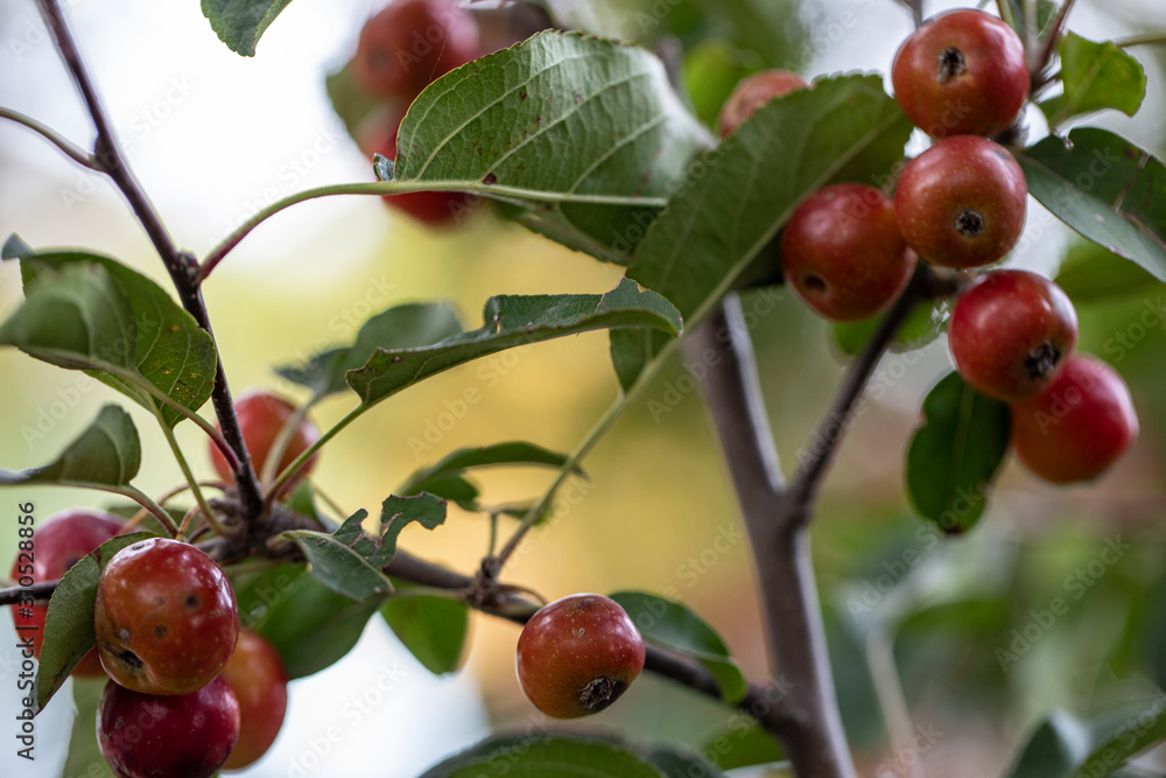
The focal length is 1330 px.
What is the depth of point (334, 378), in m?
0.303
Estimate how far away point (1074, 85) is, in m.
0.266
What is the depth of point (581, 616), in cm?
22.6
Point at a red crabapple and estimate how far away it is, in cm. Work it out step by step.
Location: (58, 561)
Endpoints: (39, 658), (72, 509)
Apparent size = sqrt((72 - 39)**2 + (658 - 509)**2) = 153 px
True size ~ 2.9 cm
Distance from the camera = focal length * true size / apparent size = 1330 * 2.9 / 153 = 25.2 cm
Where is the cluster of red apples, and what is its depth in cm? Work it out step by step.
Location: (960, 237)
Endpoints: (893, 65), (1082, 478)
Apparent size = sqrt((1082 - 893)**2 + (478 - 65)**2) = 454 px
True size ~ 8.8 cm
Distance from the camera = focal length * true size / apparent size = 1330 * 8.8 / 454 = 25.8 cm
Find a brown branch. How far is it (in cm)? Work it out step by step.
Location: (654, 657)
Endpoints: (392, 562), (787, 713)
Apparent size = sqrt((787 - 392)**2 + (713 - 562)**2) = 423 px
True size ~ 8.6 cm
Distance from the camera = focal length * true size / apparent size = 1330 * 8.6 / 423 = 27.0 cm
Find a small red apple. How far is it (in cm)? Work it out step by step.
Location: (164, 617)
Endpoints: (152, 538), (175, 693)
Apparent size = sqrt((175 - 152)**2 + (693 - 538)**2) = 157 px
True size ~ 2.5 cm
Distance from the camera = focal length * true size / apparent size = 1330 * 2.5 / 157 = 21.2 cm
